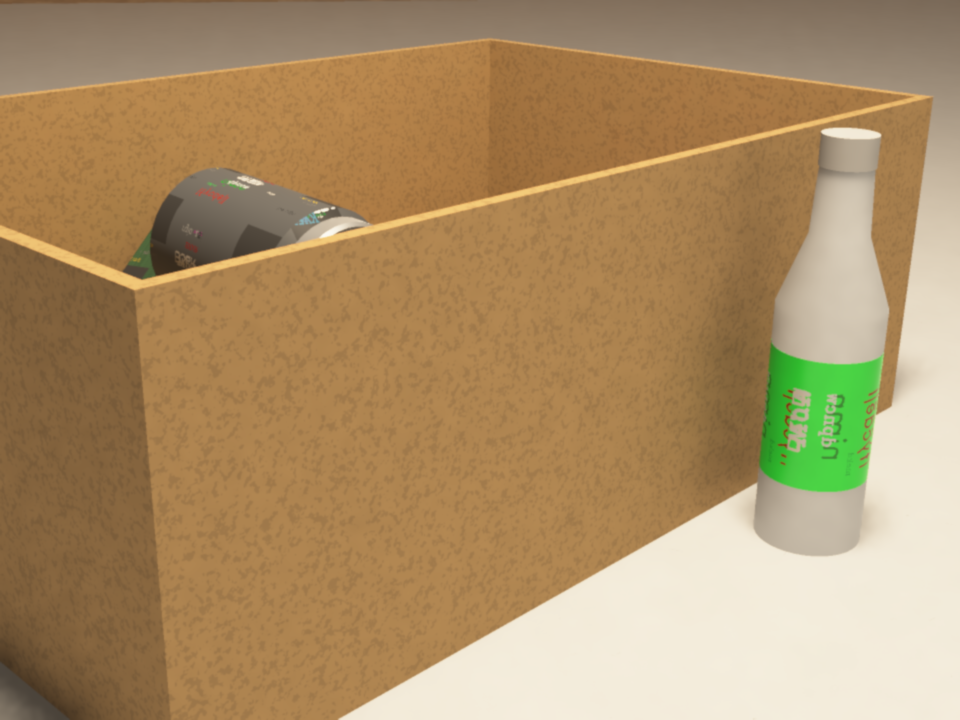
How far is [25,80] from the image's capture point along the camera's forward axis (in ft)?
7.406

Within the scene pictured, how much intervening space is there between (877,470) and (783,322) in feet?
0.610

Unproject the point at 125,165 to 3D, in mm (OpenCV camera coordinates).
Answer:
(-239, -131, 882)

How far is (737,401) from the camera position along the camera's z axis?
2.535ft

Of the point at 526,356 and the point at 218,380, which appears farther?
the point at 526,356

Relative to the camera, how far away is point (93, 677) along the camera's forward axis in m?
0.554

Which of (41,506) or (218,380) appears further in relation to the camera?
(41,506)

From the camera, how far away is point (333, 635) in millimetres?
569

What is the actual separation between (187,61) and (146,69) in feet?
0.395

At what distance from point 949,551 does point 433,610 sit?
1.022 ft

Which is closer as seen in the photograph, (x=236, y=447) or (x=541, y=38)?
(x=236, y=447)

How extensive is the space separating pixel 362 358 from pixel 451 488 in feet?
0.307

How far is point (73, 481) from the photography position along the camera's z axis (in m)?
0.521

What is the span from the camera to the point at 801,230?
776 mm

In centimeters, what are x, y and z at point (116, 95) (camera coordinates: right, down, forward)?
(-24.0, -17.5, 86.4)

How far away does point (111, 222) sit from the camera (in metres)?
0.885

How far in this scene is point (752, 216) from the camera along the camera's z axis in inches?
28.81
